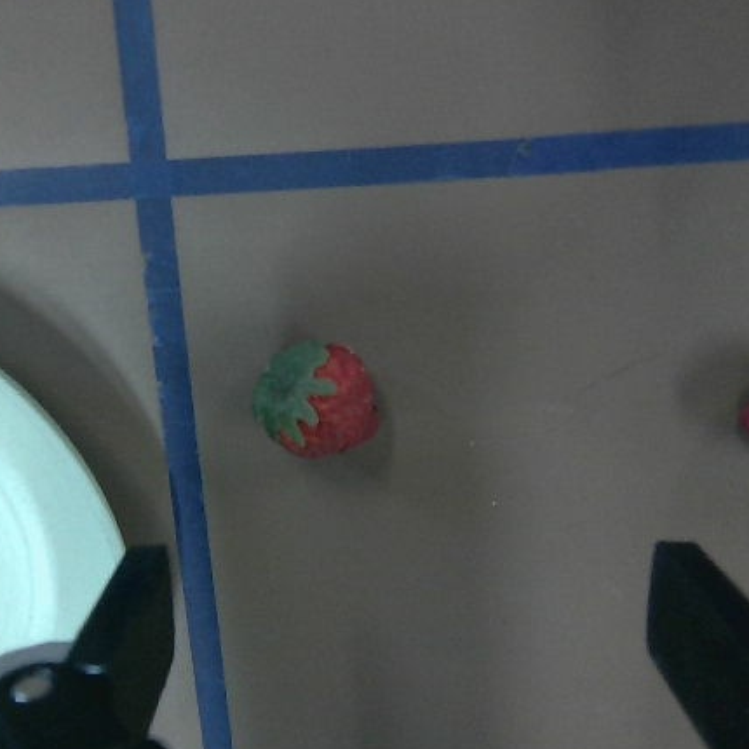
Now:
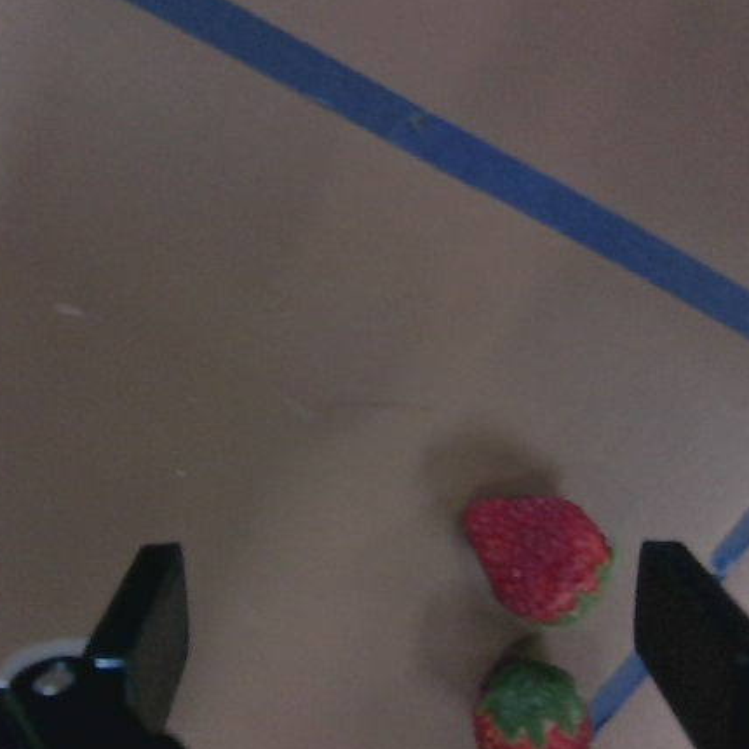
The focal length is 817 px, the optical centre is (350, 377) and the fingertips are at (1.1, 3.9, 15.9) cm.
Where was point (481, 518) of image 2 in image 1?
out of view
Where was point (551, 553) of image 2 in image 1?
out of view
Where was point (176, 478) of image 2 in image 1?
[493, 510]
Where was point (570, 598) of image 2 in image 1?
out of view
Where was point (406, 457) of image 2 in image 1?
[665, 401]
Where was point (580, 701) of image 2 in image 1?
out of view
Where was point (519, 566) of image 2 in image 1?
out of view
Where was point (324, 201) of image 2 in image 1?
[488, 246]
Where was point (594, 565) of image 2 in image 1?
out of view
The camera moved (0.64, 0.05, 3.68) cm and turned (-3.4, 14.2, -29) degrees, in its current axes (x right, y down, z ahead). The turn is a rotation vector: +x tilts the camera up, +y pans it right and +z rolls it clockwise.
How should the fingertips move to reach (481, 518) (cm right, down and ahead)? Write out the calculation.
Same point in image 1: out of view, so can't triangulate
Depth ~ 20.6 cm
Right of the camera = (x - centre x) * depth / focal length = (481 - 350) * 20.6 / 817 = 3.3 cm
Down from the camera = (y - centre y) * depth / focal length = (518 - 377) * 20.6 / 817 = 3.6 cm
Offset = (right, down, depth) - fingertips = (3.3, 3.6, 20.6) - (1.1, 3.9, 15.9) = (2.2, -0.3, 4.7) cm
Would the fingertips close on that exact spot? no
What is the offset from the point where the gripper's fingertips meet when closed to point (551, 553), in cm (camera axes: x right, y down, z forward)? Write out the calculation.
Same point in image 1: out of view, so can't triangulate
Depth ~ 19.5 cm
Right of the camera = (x - centre x) * depth / focal length = (551 - 350) * 19.5 / 817 = 4.8 cm
Down from the camera = (y - centre y) * depth / focal length = (553 - 377) * 19.5 / 817 = 4.2 cm
Offset = (right, down, depth) - fingertips = (4.8, 4.2, 19.5) - (1.1, 3.9, 15.9) = (3.7, 0.3, 3.6) cm
Would the fingertips close on that exact spot? no
